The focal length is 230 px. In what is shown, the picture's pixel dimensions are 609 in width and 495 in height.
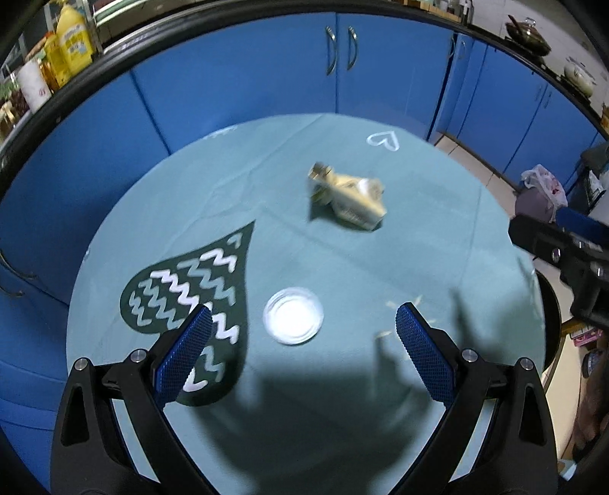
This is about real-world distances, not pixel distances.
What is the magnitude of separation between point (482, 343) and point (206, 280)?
0.803 feet

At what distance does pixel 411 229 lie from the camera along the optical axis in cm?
20.3

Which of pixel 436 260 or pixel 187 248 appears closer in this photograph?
pixel 436 260

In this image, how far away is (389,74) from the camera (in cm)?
50.4

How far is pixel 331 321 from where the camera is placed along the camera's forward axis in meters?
0.167

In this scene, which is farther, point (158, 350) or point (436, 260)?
point (436, 260)

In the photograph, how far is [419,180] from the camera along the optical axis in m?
0.235

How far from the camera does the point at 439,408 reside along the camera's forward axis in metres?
0.123

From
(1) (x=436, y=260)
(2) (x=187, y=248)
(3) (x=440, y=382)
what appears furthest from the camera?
(2) (x=187, y=248)

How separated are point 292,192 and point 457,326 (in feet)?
0.650

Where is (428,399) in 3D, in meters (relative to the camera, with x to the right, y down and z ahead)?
(0.093, 0.115, 0.128)

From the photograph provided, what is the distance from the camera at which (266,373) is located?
15.0 cm

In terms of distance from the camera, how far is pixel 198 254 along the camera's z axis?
20.4 centimetres

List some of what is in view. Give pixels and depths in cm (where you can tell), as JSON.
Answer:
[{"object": "round teal-clothed table", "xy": [438, 236], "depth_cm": 19.7}, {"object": "small clear plastic lid", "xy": [294, 316]}, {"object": "crumpled tan carton", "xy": [348, 198], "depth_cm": 18.3}]

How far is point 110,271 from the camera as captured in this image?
0.202m

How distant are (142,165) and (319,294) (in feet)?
1.054

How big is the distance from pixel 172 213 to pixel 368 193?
0.684 feet

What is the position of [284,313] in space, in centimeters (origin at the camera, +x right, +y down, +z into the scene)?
(-1.4, 5.0, 16.8)
